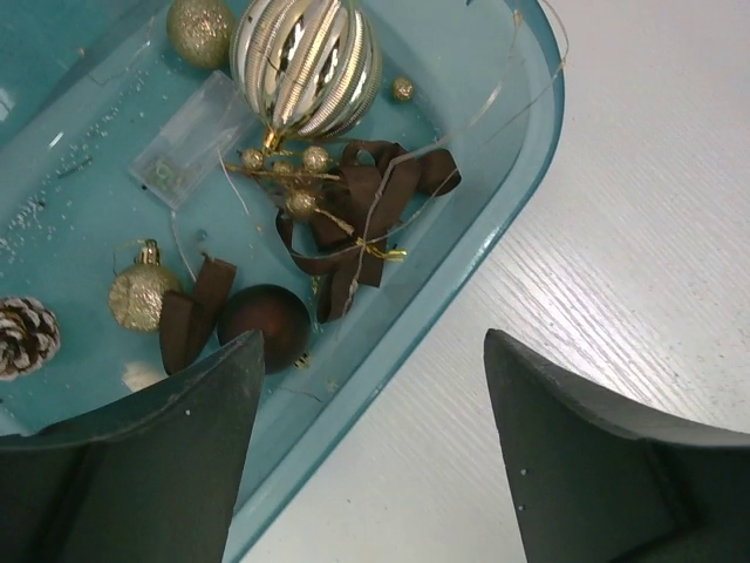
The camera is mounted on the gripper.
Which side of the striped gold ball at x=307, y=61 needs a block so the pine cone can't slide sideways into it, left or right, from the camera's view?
left
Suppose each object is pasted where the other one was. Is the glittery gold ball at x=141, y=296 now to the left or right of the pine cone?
left
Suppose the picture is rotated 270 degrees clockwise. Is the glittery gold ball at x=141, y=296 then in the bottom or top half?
bottom
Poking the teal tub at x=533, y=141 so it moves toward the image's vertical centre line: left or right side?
right
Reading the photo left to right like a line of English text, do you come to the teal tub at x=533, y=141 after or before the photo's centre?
after
